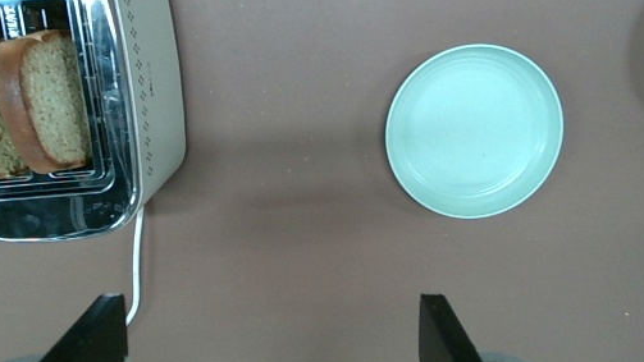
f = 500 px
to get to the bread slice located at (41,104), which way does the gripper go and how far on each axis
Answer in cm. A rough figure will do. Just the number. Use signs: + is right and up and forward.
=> -18, 5, 19
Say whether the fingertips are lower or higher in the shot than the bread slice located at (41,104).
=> lower
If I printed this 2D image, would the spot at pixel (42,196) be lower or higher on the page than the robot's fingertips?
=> higher
